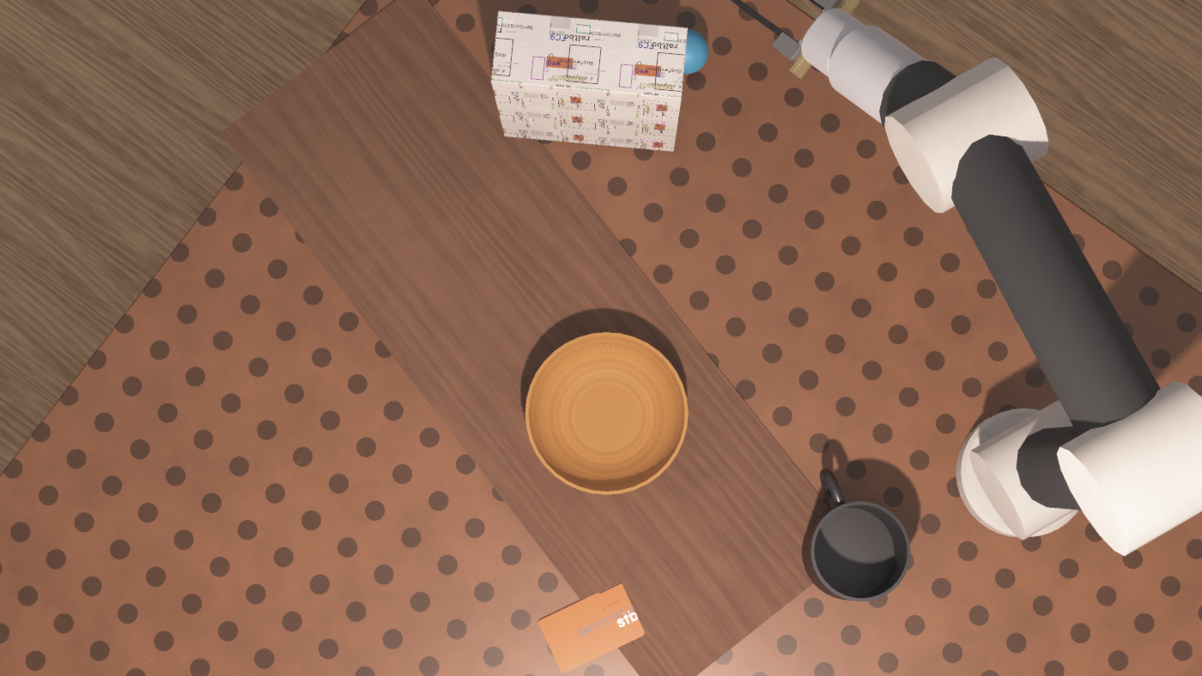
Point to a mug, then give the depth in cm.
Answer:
[854,547], 186.2 cm

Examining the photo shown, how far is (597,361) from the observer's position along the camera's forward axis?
73.87 inches

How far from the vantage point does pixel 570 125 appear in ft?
6.038

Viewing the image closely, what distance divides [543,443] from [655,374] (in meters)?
0.124

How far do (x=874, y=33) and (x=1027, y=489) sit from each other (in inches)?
16.23

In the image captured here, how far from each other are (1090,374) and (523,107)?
1.924ft

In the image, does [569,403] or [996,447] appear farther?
[569,403]

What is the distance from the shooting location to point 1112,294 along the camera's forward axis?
1.896 meters

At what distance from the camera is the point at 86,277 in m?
2.750

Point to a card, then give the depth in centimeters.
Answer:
(591, 627), 185.8 centimeters

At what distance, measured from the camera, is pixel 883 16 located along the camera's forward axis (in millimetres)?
2787

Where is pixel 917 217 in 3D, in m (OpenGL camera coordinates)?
(0.303, 0.116, -1.906)

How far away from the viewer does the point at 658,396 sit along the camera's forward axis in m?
1.873

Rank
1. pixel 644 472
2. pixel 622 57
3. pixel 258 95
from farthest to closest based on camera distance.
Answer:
pixel 258 95 > pixel 644 472 > pixel 622 57

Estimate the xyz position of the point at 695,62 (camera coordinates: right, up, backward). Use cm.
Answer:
(8.9, 26.2, -188.8)

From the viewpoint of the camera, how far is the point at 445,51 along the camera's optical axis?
1.924 metres

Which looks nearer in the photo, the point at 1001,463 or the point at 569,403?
the point at 1001,463

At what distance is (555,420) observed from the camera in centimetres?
187.3

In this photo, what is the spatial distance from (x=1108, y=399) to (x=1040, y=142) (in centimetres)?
24.9
